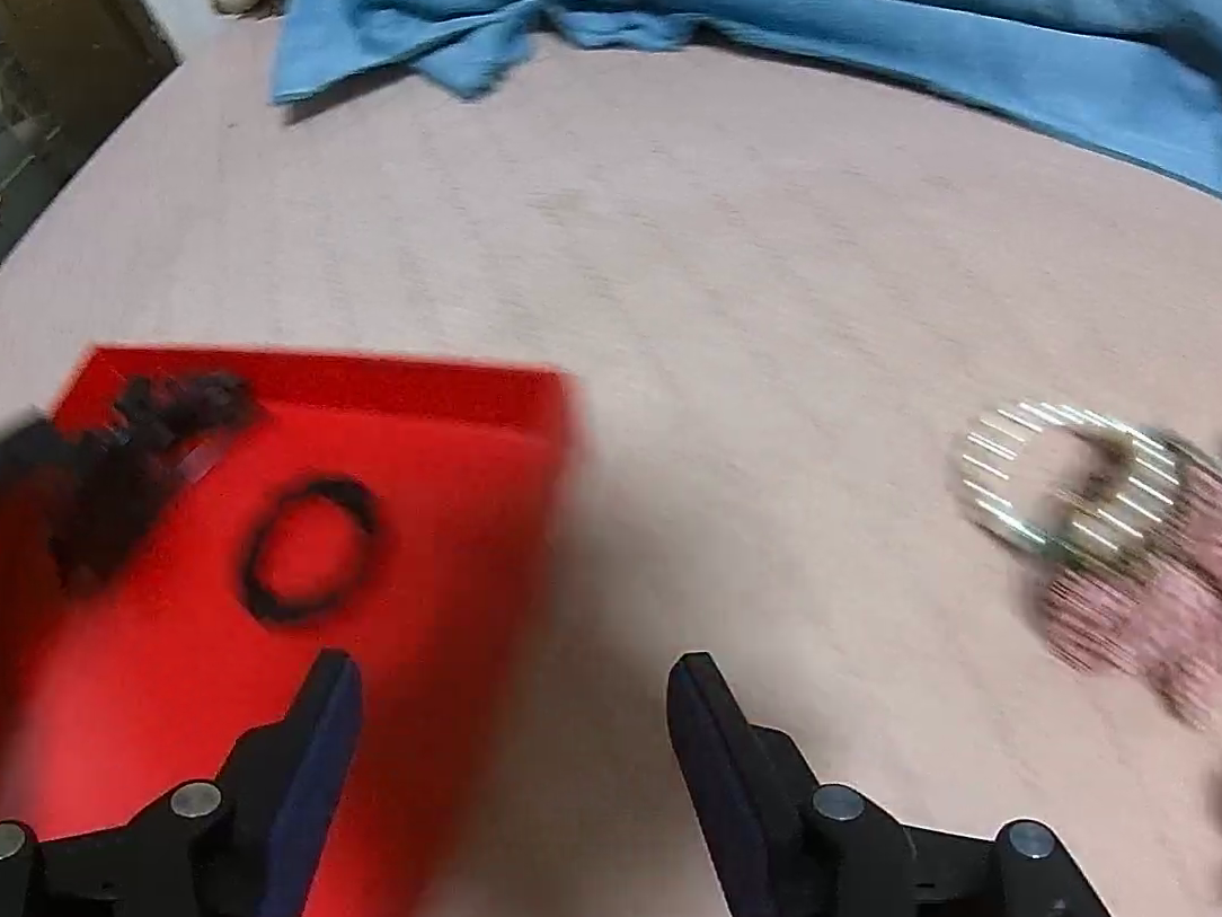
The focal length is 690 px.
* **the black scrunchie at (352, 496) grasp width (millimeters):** 58
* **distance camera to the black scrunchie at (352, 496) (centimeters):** 23.4
